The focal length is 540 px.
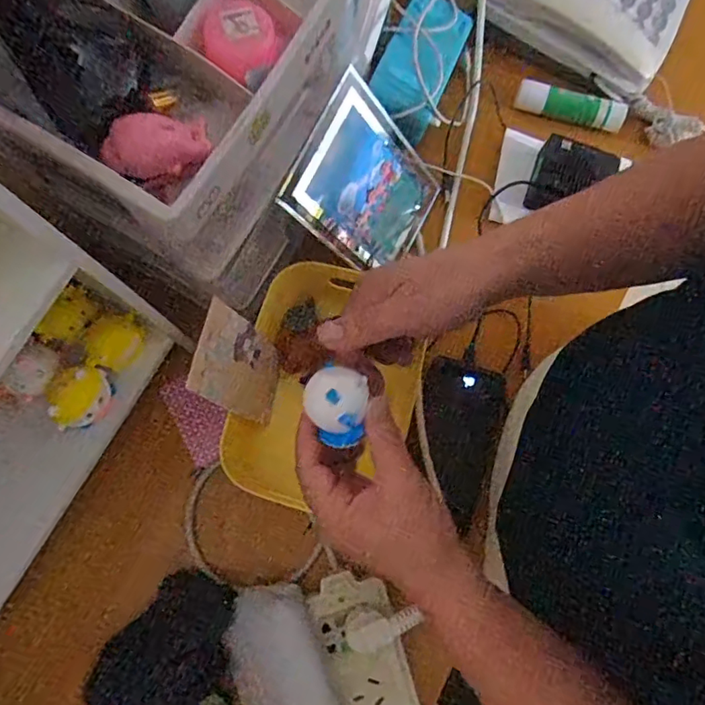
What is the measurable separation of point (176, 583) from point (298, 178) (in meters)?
0.362

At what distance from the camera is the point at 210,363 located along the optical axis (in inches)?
16.01

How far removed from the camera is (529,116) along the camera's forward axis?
0.577m

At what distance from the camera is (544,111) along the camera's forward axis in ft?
1.870

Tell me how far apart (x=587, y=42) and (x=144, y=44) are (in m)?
0.441

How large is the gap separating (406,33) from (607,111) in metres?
0.234

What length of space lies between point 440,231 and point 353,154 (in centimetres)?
13.5

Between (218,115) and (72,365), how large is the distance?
8.95 inches

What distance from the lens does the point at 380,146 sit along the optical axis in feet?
1.549

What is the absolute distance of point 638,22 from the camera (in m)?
0.573

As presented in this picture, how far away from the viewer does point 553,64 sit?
22.44 inches

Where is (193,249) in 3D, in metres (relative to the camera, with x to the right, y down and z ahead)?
(-0.117, -0.076, 0.399)

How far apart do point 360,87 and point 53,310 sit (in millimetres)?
306

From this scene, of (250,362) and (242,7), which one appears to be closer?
(242,7)

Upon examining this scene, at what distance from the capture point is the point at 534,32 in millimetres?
556

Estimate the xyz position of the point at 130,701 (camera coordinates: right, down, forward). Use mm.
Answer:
(-176, 278, 432)

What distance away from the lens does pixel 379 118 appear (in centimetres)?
46.5

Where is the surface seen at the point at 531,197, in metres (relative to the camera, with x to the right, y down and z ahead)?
(0.182, -0.157, 0.536)

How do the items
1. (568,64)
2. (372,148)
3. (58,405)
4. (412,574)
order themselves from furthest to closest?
(568,64)
(372,148)
(58,405)
(412,574)

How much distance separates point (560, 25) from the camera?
0.537m

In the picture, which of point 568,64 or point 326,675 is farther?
point 568,64

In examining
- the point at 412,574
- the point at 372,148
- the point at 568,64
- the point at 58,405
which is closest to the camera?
the point at 412,574

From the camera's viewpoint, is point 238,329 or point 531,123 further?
point 531,123
